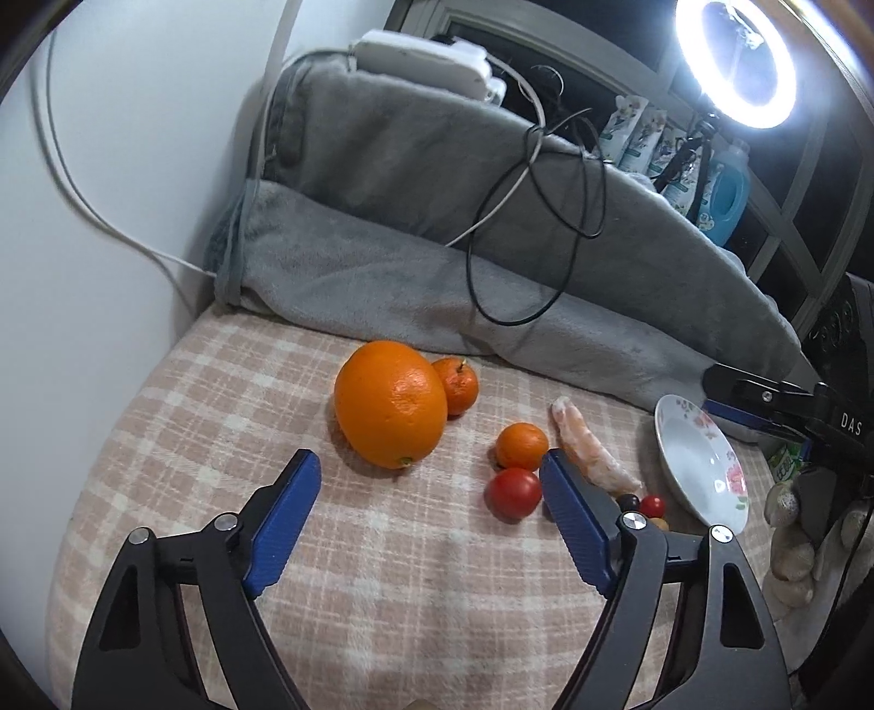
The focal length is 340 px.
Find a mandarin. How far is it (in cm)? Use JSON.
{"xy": [456, 384], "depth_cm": 22.4}
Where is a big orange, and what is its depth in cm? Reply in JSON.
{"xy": [389, 403], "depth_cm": 16.5}
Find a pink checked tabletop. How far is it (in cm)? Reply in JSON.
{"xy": [415, 590], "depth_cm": 14.2}
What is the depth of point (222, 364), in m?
0.203
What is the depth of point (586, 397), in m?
0.306
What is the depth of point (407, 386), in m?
0.172
